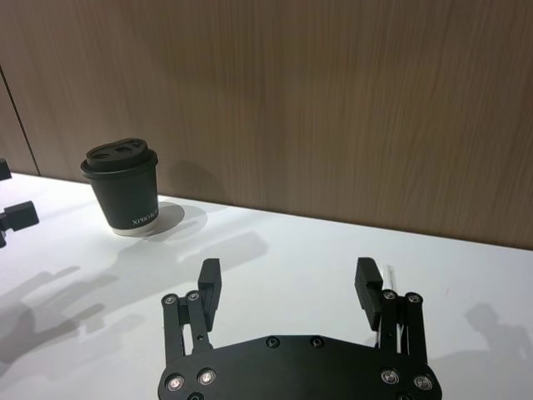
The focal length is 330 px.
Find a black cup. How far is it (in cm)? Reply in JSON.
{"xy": [119, 168], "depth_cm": 37.4}
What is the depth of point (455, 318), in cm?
29.8
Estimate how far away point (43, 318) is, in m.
0.306
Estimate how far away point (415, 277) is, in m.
0.346
